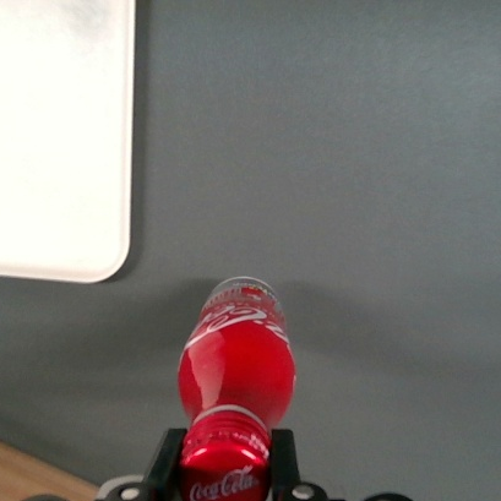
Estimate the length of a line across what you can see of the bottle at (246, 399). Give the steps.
Physical size ≈ 4.3 cm
Edges: (181, 399), (289, 399)
Size in the image = 289 − 181 = 108 px
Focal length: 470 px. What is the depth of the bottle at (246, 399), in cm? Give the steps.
Depth = focal length × physical size ÷ size in the image = 470 × 4.3 ÷ 108 = 18.7 cm
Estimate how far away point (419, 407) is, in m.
0.409
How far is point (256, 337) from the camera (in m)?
0.196
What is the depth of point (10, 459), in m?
0.399
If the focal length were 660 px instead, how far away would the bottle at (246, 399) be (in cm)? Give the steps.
Depth = focal length × physical size ÷ size in the image = 660 × 4.3 ÷ 108 = 26.3 cm
